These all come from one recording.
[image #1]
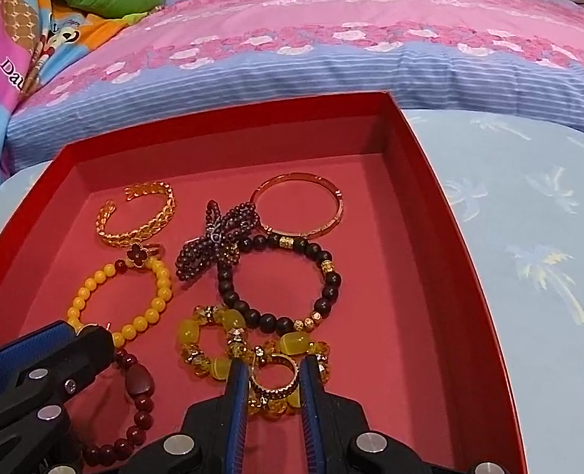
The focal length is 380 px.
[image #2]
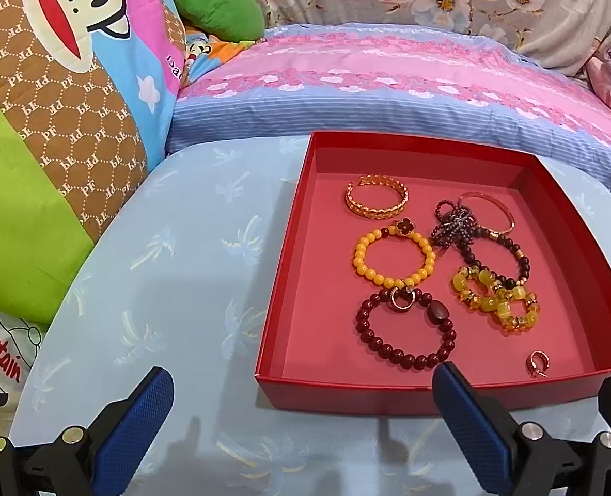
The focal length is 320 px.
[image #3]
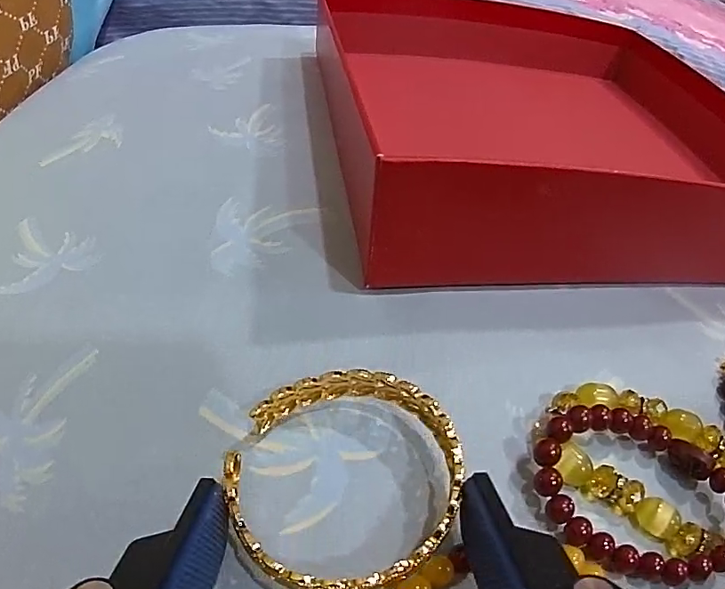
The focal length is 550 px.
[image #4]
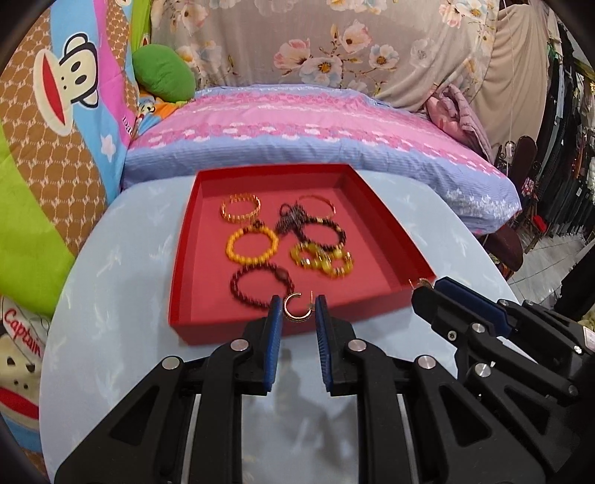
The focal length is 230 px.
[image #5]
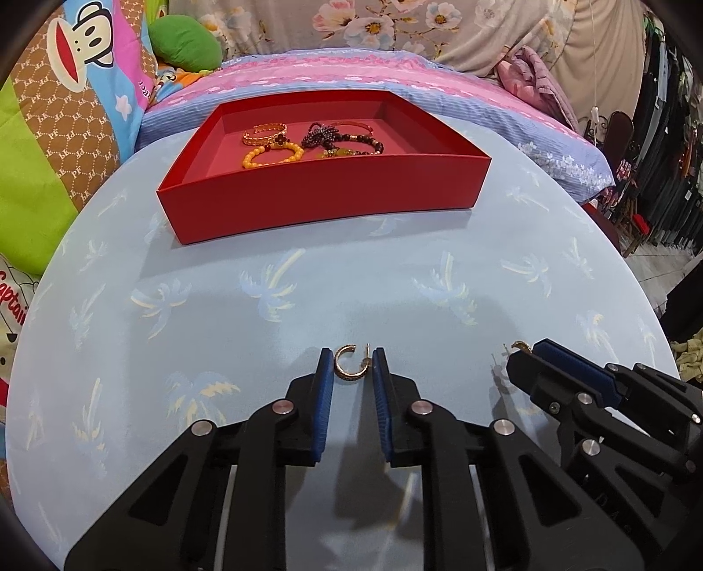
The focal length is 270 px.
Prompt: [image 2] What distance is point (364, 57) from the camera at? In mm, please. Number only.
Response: 595

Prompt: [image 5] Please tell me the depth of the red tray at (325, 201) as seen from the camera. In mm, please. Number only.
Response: 175

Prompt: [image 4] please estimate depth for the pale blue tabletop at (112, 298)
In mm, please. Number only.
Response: 194

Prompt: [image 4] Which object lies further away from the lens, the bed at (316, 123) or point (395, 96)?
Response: point (395, 96)

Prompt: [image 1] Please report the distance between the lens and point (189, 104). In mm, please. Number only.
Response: 370

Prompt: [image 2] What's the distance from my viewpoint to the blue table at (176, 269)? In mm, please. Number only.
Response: 246

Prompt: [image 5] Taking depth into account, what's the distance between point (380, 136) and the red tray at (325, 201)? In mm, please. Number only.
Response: 188

